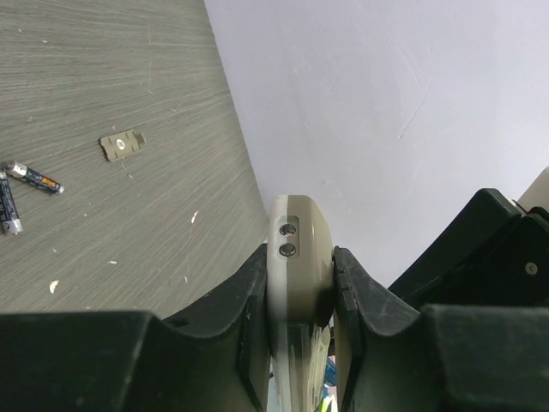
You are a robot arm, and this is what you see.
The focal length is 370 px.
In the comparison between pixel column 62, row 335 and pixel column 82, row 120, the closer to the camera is pixel column 62, row 335.
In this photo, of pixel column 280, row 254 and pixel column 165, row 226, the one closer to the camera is pixel column 280, row 254.
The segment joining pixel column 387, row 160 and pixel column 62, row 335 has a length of 75.6 centimetres.
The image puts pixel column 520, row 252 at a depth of 16.5 centimetres.
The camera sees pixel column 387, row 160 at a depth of 74.1 centimetres.
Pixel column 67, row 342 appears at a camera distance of 3.4 centimetres.
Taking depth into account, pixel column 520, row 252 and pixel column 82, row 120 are 36.2 centimetres apart.
